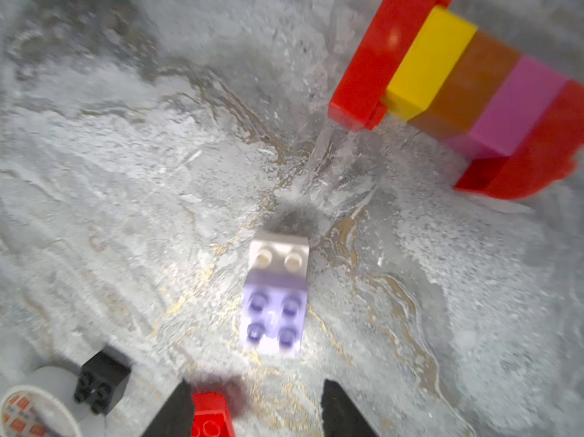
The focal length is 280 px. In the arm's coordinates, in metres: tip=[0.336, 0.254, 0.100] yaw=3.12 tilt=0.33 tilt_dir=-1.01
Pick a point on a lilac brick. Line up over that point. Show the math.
Lilac brick: at (531, 86)
Where the gripper would land: (287, 296)
Gap right in the image ~ 0.098 m
Gap up in the image ~ 0.104 m
Image right, in the arm's axes = (cos(yaw), sin(yaw)) = (cos(3.12), sin(3.12)) = (-1.000, 0.022)
Image up, in the arm's axes = (-sin(yaw), cos(yaw)) = (-0.022, -1.000)
Move = gap right * image right + gap up * image up = 0.098 * (-1.000, 0.022) + 0.104 * (-0.022, -1.000) = (-0.100, -0.102) m
New position = tip + move = (0.336, 0.254) + (-0.100, -0.102) = (0.236, 0.152) m
Distance to move = sqrt((-0.100)**2 + (-0.102)**2) = 0.143 m
Already lined up (within 0.02 m)? 0.143 >= 0.02, so no
